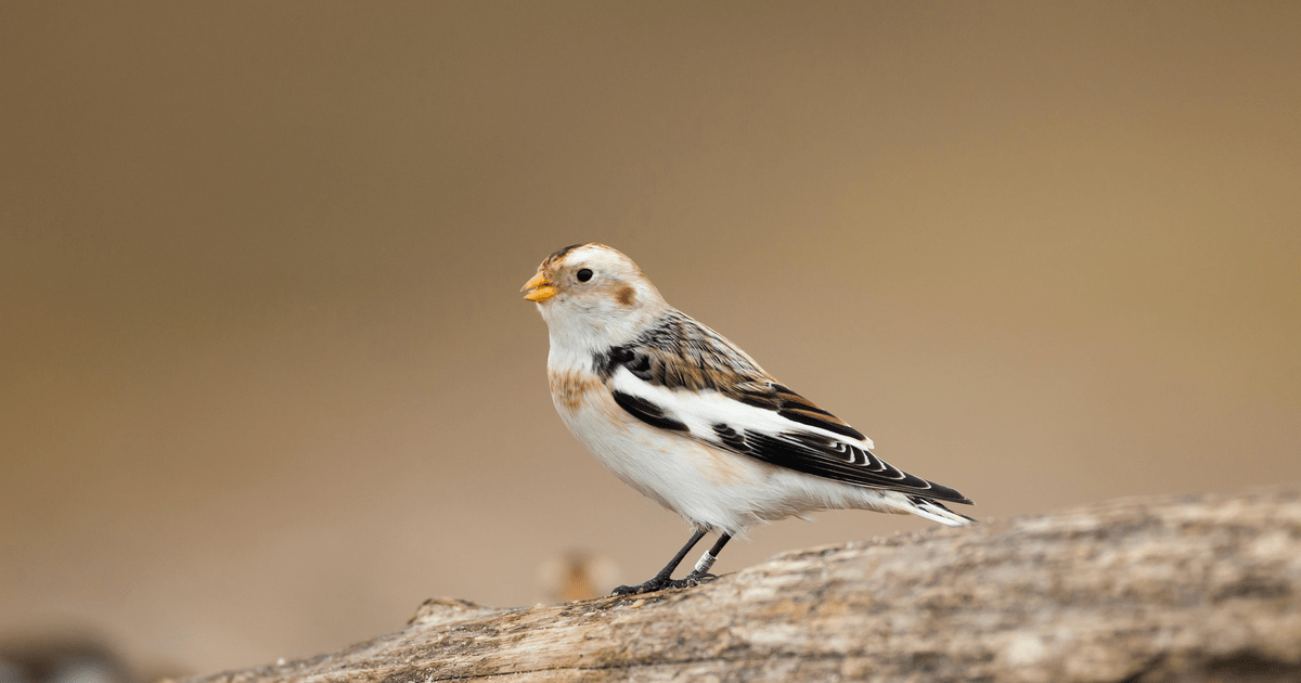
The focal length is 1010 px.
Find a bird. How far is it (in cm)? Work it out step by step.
Location: (700, 414)
Opposite edges: (520, 288), (965, 523)
Apparent size = sqrt((965 - 520)**2 + (523 - 288)**2) = 503 px
True size ~ 15.5 cm
Depth = focal length * true size / apparent size = 1010 * 15.5 / 503 = 31.1 cm
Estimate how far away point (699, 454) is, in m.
0.307
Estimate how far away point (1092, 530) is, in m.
0.225
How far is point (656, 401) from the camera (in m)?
0.309
